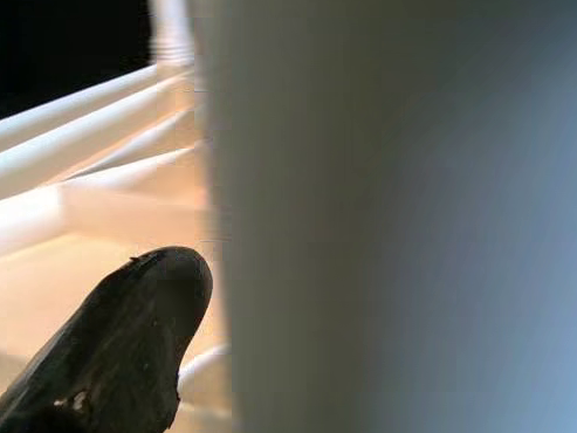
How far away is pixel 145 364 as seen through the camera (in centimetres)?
7.2

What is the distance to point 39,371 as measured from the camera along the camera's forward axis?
6.2cm

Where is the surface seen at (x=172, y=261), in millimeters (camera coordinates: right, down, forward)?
(-19, 7, 78)

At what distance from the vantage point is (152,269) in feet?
0.239

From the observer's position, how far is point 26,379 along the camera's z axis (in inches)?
2.74

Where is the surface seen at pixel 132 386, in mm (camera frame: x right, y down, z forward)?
(-22, 24, 68)

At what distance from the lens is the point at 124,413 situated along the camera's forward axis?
0.065 meters

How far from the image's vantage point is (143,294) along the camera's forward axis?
7.0 cm

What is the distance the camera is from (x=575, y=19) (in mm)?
101

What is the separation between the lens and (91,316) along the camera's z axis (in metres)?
0.066

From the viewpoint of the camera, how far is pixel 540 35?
0.101 metres

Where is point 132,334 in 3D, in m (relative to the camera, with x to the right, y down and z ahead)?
(-0.022, 0.017, 0.069)
